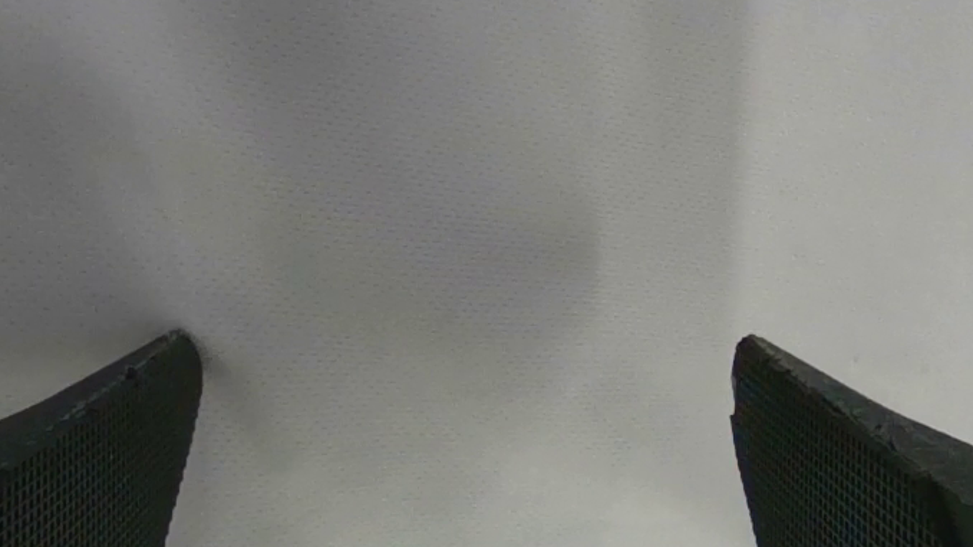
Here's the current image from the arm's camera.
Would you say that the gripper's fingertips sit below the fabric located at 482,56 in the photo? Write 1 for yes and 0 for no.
1.
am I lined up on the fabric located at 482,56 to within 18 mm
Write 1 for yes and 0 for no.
0
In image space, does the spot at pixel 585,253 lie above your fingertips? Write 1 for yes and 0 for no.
1.
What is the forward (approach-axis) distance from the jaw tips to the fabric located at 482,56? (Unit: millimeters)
41 mm.
